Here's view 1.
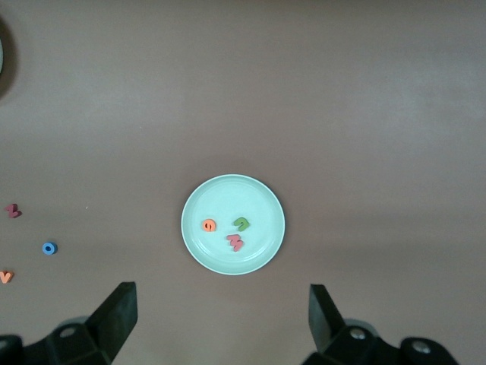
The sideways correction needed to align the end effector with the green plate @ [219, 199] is 0.034 m left.
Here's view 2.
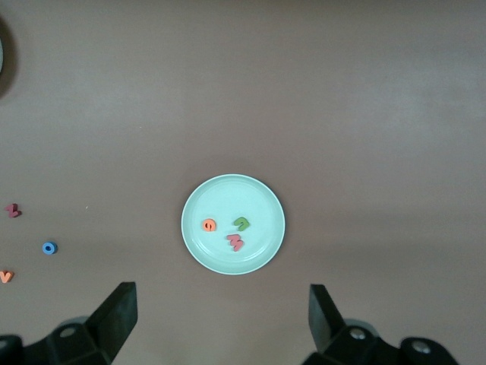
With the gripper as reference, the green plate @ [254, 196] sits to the right.
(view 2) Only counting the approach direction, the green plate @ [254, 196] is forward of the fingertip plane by 0.409 m.
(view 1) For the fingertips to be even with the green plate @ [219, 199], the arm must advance 0.412 m.
